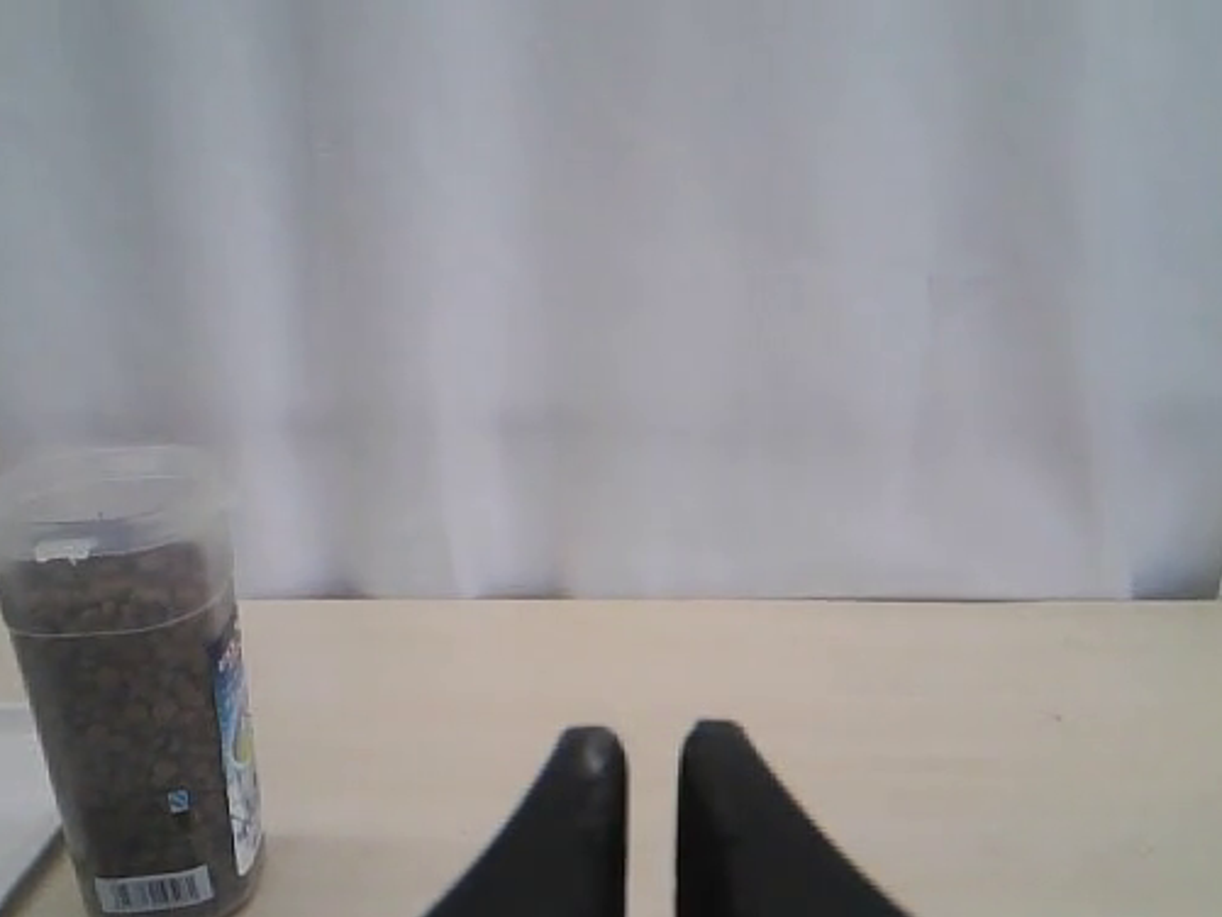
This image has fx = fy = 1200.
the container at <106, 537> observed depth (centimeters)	40
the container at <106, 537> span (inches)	7
